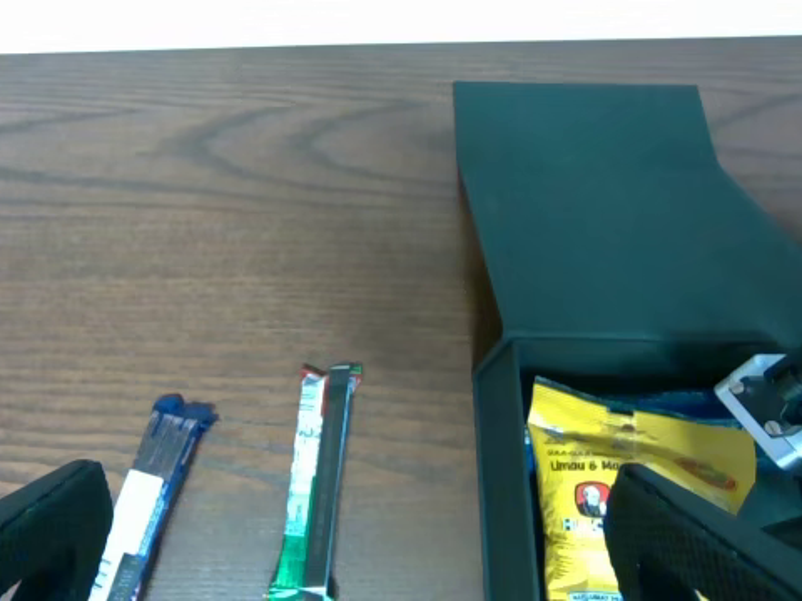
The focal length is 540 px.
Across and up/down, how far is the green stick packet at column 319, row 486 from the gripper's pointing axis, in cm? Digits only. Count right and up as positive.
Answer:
-2, -16
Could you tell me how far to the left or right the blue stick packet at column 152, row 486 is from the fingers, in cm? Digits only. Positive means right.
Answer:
-11
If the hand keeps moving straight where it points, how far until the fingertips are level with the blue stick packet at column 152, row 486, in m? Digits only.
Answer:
0.16
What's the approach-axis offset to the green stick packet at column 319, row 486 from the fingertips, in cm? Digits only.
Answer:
16
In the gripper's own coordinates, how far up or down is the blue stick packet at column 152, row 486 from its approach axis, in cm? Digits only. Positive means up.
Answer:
-16
